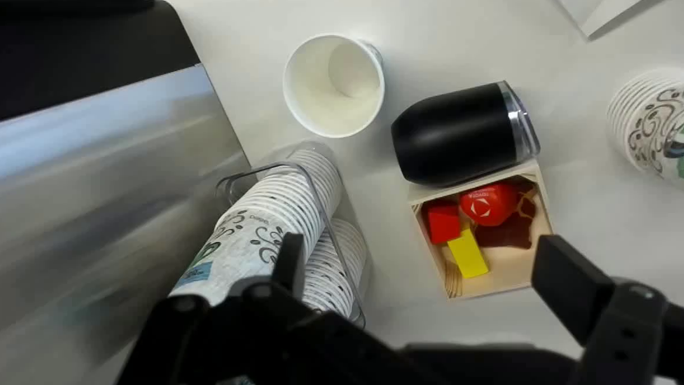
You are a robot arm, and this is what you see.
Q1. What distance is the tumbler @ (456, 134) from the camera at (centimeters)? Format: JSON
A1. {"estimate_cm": 39.5}

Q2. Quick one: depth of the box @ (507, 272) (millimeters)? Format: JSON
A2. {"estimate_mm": 503}

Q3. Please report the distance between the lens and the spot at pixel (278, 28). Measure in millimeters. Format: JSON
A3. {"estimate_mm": 469}

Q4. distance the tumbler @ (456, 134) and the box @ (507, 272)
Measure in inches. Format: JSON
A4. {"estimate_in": 8.0}

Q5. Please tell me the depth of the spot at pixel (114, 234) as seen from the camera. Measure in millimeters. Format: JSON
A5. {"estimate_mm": 357}

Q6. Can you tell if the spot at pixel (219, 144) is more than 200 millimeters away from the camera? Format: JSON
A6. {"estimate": true}

